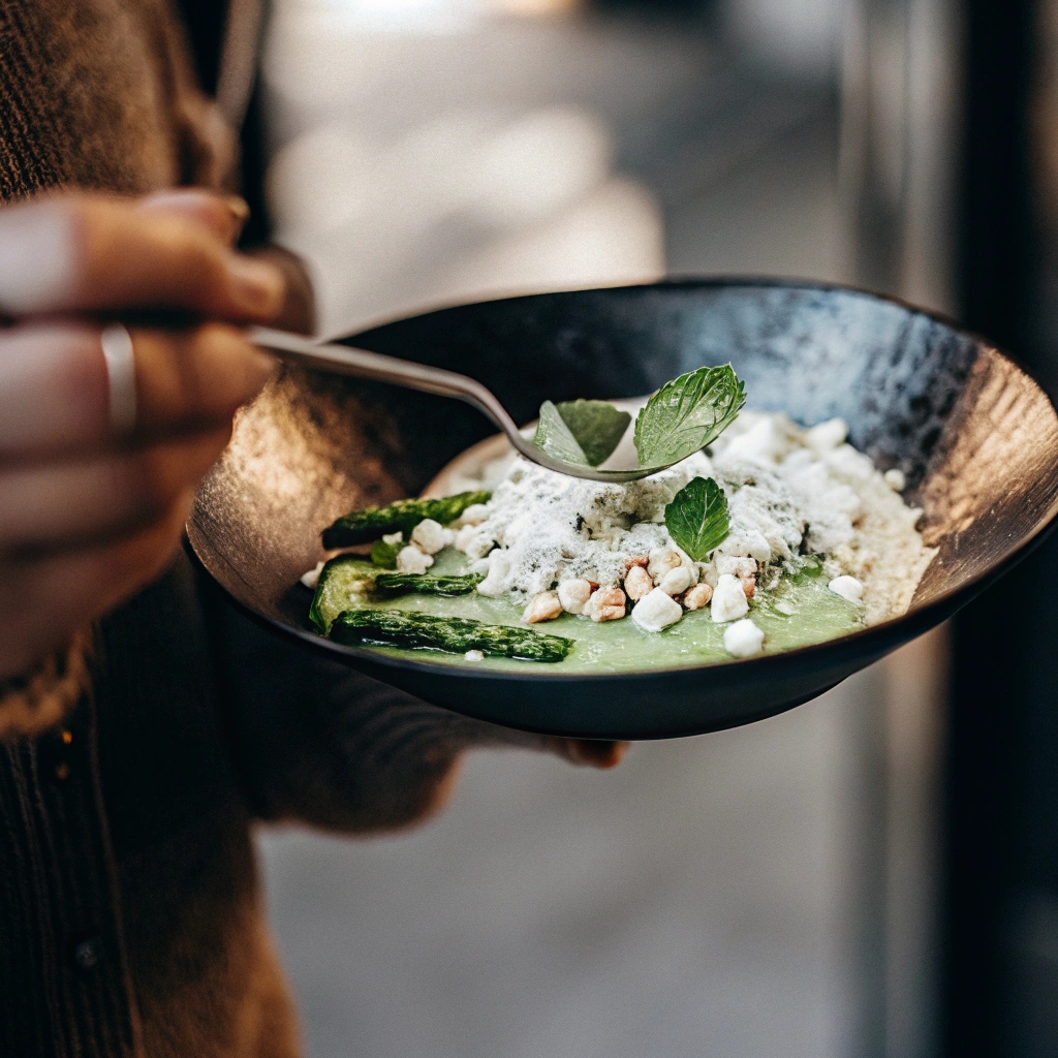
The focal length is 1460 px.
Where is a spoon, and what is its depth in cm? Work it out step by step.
Position in the image: (430, 384)
Opposite edges: (252, 327), (655, 473)
Apparent size = sqrt((655 - 252)^2 + (473 - 327)^2) = 429 px
Actual size: about 10.2 cm
Depth = focal length * actual size / apparent size = 1460 * 10.2 / 429 = 34.7 cm
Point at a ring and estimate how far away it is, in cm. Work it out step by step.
Position in the image: (120, 378)
Opposite edges: (116, 323), (125, 436)
Apparent size = sqrt((125 - 116)^2 + (436 - 323)^2) = 113 px
Actual size: about 2.1 cm
Depth = focal length * actual size / apparent size = 1460 * 2.1 / 113 = 27.1 cm
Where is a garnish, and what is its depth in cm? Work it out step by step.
Position in the image: (446, 634)
Opposite edges: (333, 624), (569, 648)
Apparent size = sqrt((569 - 333)^2 + (648 - 624)^2) = 237 px
Actual size: about 5.8 cm
Depth = focal length * actual size / apparent size = 1460 * 5.8 / 237 = 35.7 cm
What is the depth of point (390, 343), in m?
0.457
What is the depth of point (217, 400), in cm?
28.5
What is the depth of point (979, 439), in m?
0.391
